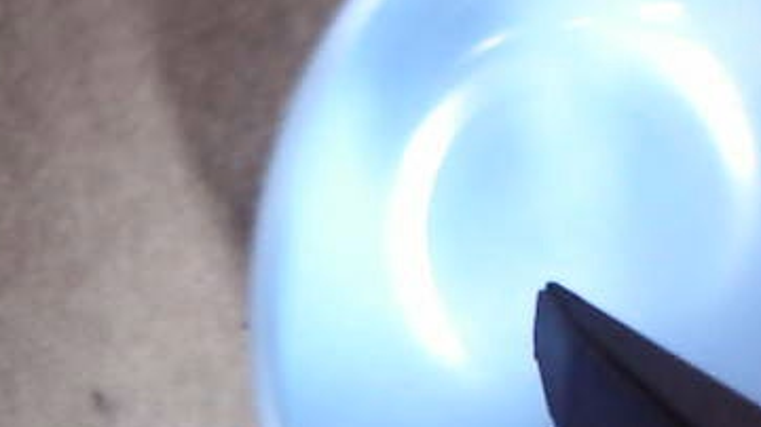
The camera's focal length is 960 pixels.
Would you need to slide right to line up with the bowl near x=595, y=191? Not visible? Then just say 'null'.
Yes.

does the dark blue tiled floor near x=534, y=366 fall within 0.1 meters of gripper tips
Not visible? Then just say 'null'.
null

